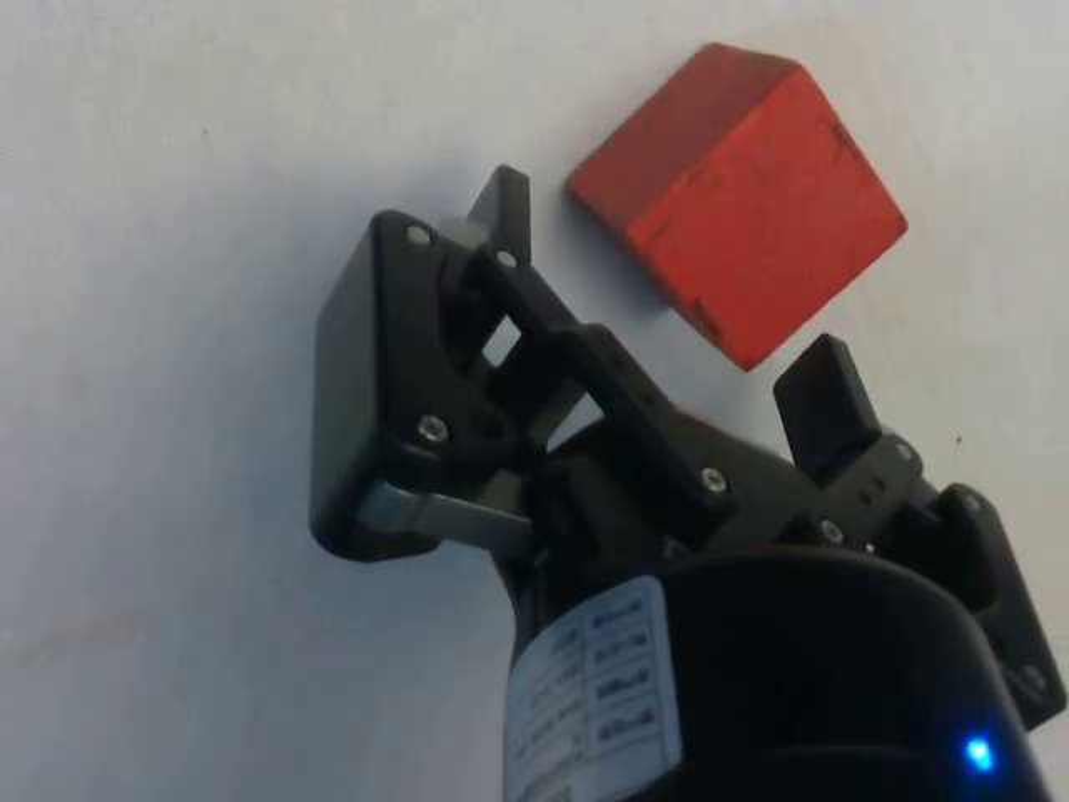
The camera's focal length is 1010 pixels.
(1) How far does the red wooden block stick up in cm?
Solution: 4.7 centimetres
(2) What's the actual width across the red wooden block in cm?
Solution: 5.0 centimetres
